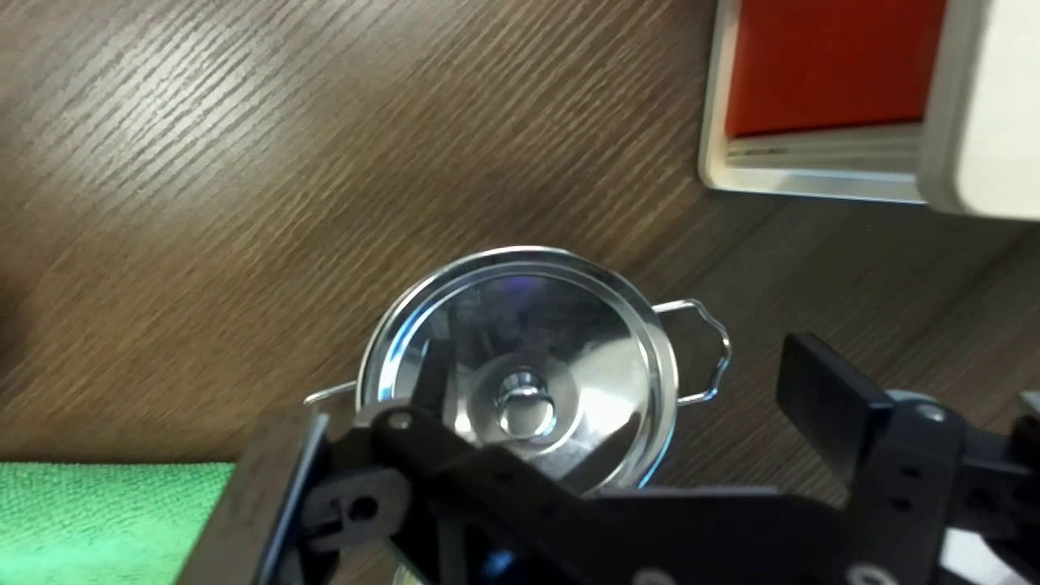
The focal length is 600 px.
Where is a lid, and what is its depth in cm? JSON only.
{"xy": [561, 370], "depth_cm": 18.9}
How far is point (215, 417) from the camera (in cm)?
22.1
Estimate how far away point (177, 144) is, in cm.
19.7
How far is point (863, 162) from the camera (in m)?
0.132
